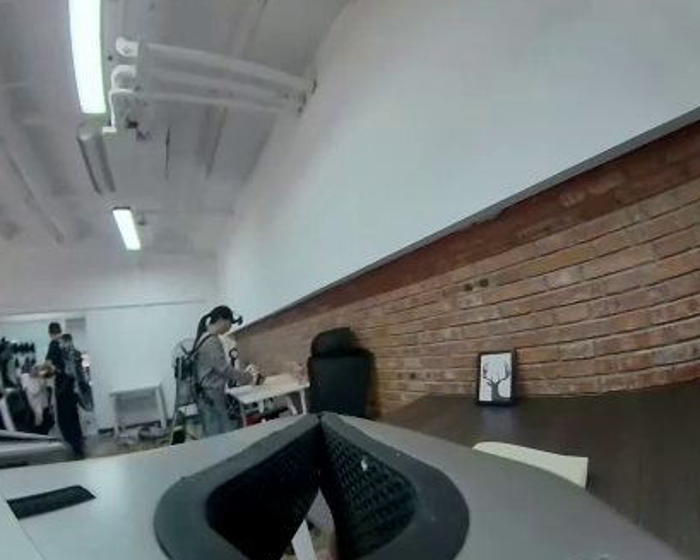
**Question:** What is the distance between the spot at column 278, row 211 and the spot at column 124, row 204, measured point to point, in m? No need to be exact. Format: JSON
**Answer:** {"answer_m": 2.12}

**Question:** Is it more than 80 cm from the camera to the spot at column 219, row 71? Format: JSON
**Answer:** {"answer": true}

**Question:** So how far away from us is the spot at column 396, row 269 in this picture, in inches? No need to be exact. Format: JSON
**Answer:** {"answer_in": 51}

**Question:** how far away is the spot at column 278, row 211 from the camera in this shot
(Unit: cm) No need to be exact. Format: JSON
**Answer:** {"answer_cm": 213}

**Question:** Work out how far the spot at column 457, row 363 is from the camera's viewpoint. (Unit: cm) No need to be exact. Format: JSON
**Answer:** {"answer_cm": 103}

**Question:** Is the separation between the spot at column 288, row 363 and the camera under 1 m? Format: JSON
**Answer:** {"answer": false}

